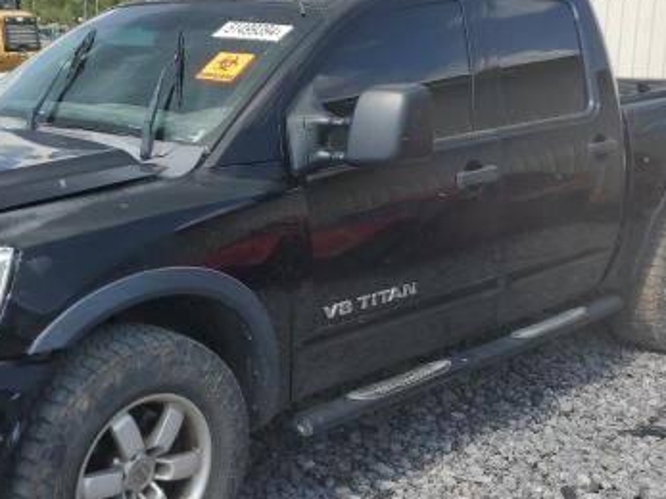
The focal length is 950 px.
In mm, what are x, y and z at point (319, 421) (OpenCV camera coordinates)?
(-48, 596, 3309)

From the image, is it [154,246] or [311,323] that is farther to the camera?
[311,323]

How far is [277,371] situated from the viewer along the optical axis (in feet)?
10.5

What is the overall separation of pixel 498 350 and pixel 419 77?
121 centimetres

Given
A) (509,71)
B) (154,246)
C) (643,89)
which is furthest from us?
(643,89)

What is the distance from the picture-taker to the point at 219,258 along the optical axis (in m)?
2.94

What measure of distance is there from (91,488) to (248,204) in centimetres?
100

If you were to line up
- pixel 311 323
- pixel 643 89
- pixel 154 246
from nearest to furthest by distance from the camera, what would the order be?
1. pixel 154 246
2. pixel 311 323
3. pixel 643 89

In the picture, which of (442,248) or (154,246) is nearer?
(154,246)

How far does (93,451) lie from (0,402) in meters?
0.43

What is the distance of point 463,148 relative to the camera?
384 cm

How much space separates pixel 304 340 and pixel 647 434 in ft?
6.40

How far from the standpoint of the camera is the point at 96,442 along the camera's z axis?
2.66 metres

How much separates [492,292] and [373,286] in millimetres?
802

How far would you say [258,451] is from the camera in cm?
395

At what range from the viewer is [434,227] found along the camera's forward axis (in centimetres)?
369

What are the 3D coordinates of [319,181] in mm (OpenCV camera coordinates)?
(-48, -232, 3270)

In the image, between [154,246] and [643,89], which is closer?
[154,246]

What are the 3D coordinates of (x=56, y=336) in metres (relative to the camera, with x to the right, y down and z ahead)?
(-0.74, 0.23, 2.49)

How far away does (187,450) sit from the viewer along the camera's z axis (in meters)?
2.99

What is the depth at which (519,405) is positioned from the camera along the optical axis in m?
4.65

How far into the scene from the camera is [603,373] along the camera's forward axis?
203 inches

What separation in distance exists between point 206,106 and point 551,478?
205 cm
